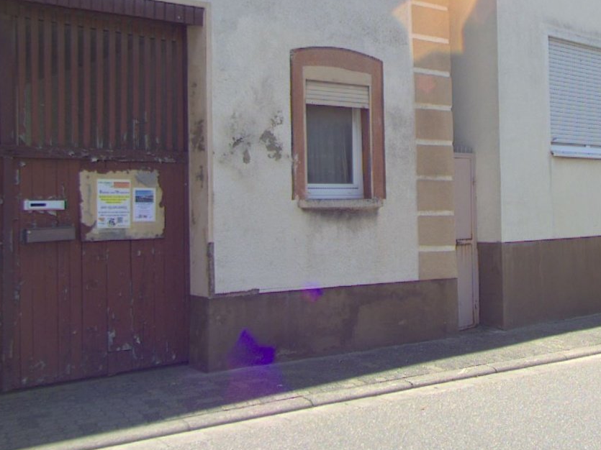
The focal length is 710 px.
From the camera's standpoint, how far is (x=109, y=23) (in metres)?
6.52

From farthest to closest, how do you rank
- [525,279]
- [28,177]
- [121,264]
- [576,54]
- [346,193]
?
[576,54] > [525,279] > [346,193] > [121,264] > [28,177]

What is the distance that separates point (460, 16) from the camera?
28.0 feet

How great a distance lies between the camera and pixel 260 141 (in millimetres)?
6916

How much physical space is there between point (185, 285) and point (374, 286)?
6.64 ft

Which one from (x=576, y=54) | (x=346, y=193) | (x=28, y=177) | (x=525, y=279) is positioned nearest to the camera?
(x=28, y=177)

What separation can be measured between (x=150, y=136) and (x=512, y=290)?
466 cm

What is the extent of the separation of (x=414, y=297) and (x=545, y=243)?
2262 mm

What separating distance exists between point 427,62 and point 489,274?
2.57 meters

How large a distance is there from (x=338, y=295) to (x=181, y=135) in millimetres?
2209

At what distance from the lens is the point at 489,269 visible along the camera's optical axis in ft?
27.8

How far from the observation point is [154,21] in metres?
7.09

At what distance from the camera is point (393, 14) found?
302 inches

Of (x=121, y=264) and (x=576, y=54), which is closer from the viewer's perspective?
(x=121, y=264)

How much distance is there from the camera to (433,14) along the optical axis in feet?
26.0

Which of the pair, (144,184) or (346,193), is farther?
(346,193)

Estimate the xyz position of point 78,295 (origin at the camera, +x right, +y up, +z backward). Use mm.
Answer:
(-1899, -580, -6405)

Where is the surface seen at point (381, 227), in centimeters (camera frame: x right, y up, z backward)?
(89, -2, -760)

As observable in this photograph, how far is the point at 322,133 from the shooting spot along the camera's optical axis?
25.5ft

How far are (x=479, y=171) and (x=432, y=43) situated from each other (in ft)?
5.30

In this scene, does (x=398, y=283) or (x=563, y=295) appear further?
(x=563, y=295)

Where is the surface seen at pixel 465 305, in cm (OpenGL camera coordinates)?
(200, -93, -851)

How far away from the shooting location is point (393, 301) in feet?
25.3
